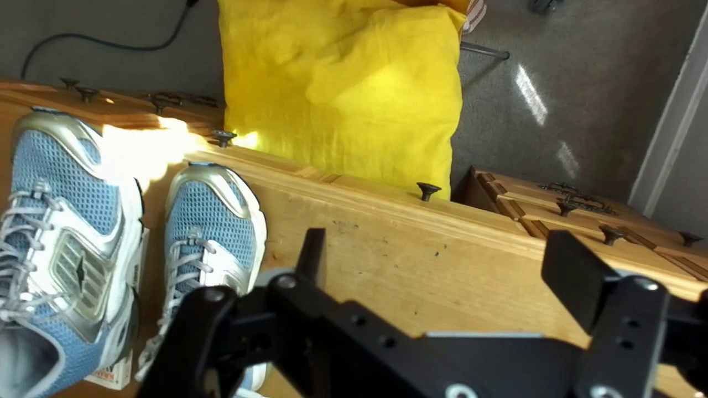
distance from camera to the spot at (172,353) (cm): 8.7
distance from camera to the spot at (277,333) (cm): 11.5
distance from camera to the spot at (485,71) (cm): 104.2
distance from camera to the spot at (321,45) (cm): 61.2
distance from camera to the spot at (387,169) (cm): 62.8
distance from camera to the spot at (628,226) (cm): 68.1
